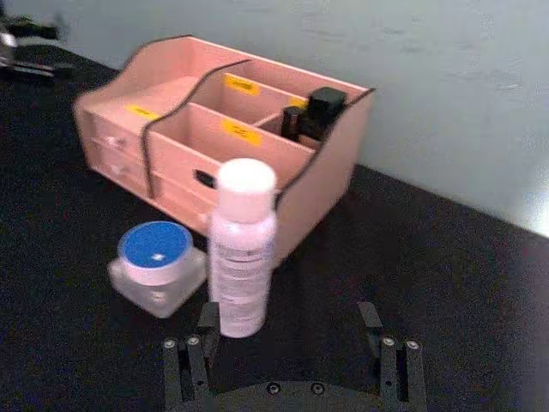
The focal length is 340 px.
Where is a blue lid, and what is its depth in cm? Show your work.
Pixel: (153, 245)
Edges: (120, 245), (191, 245)
Size in pixels = 191 - 120 = 71 px
Physical size ≈ 5.5 cm
Distance = focal length · physical size / size in pixels = 340 · 5.5 / 71 = 26.3 cm
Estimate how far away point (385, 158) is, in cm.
50.0
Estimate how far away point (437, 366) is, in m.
0.272
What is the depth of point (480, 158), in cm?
42.9
